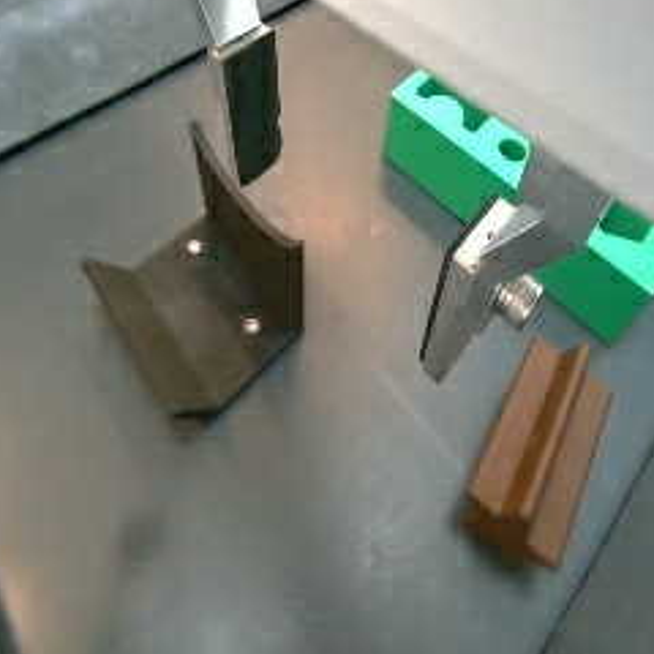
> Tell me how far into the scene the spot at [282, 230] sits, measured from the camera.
36.3 centimeters
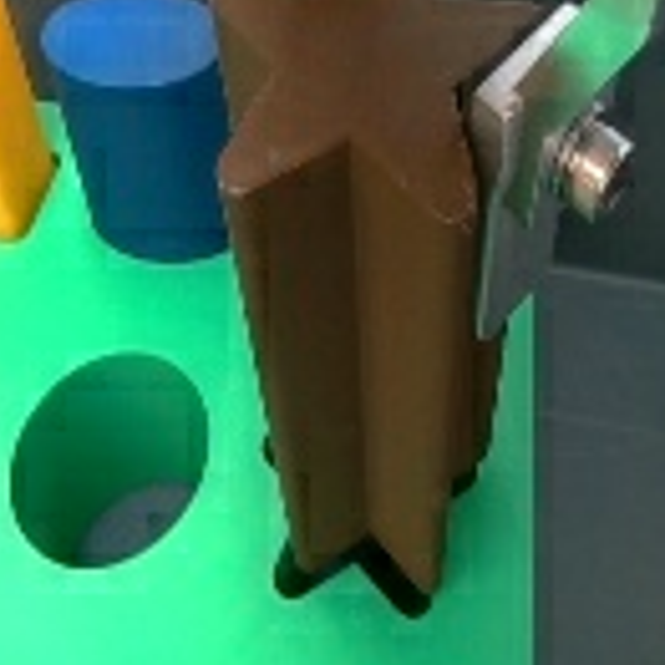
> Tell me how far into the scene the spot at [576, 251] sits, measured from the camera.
30.5 centimeters
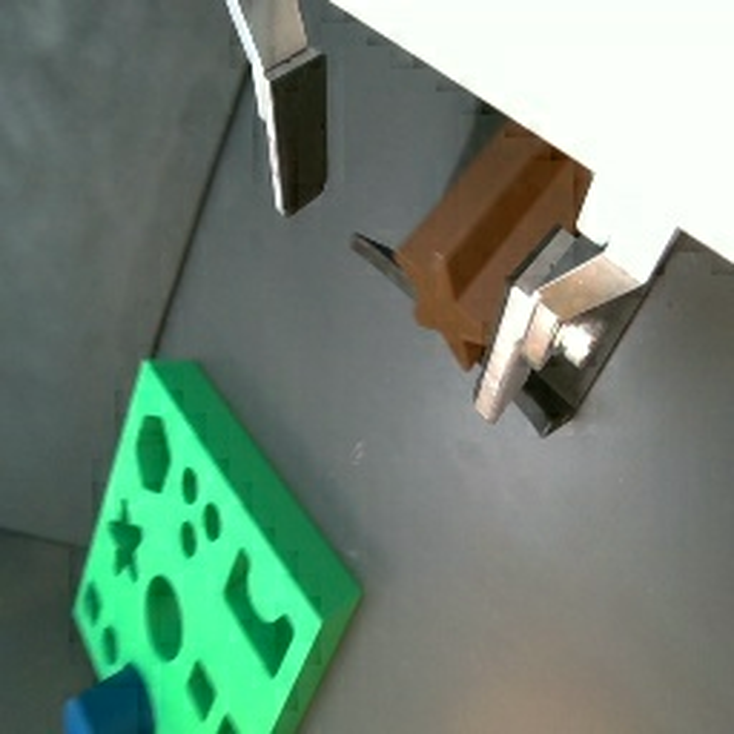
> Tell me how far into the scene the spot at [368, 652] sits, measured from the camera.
31.8 centimeters
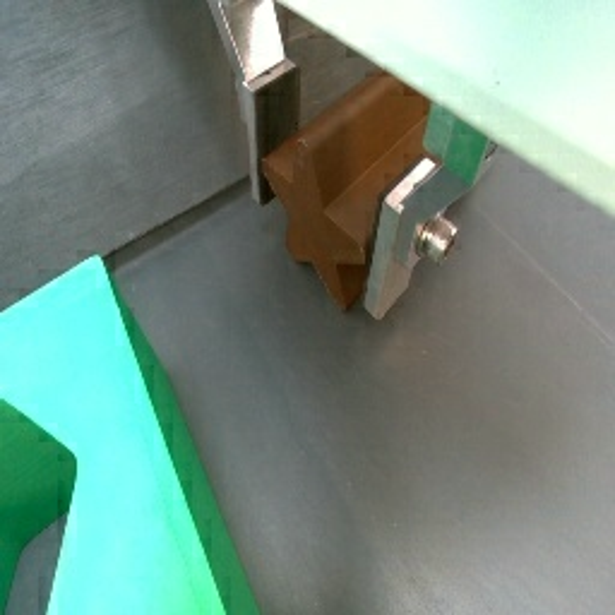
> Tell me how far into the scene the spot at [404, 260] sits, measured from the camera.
11.9 centimeters
